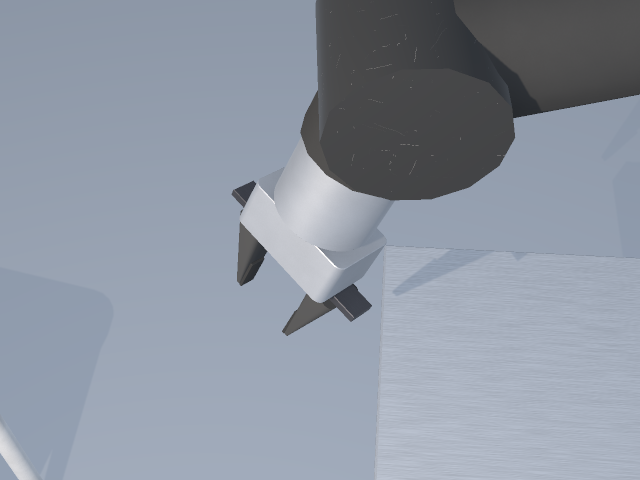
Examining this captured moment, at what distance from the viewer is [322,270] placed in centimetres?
63.1

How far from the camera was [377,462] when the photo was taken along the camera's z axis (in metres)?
0.782

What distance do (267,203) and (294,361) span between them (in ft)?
3.385

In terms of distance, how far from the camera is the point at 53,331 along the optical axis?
1.692 metres

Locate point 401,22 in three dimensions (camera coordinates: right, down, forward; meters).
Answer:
(0.043, -0.115, 0.502)

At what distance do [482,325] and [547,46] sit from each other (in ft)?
1.315

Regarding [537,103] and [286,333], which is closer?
[537,103]

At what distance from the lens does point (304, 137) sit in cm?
58.7

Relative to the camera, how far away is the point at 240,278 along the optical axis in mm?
724

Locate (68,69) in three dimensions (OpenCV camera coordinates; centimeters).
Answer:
(-55.5, -37.6, 209.4)

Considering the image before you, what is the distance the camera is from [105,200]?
1.869 metres

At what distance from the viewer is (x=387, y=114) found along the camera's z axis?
19.95 inches

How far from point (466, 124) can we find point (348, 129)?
6.4cm

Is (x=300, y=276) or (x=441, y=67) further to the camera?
(x=300, y=276)

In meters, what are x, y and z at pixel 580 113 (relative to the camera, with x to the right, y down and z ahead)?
(0.545, -0.265, 1.986)

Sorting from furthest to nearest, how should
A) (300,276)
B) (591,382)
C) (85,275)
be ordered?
(85,275) > (591,382) > (300,276)

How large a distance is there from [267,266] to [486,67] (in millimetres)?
1292

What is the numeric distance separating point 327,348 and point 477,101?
1192mm

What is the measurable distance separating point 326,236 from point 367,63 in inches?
5.94

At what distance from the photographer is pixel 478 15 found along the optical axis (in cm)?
50.9

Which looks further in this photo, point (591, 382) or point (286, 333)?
point (591, 382)

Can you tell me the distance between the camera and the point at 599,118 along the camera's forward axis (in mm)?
1977

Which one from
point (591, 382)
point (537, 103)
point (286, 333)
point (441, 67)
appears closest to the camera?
point (441, 67)
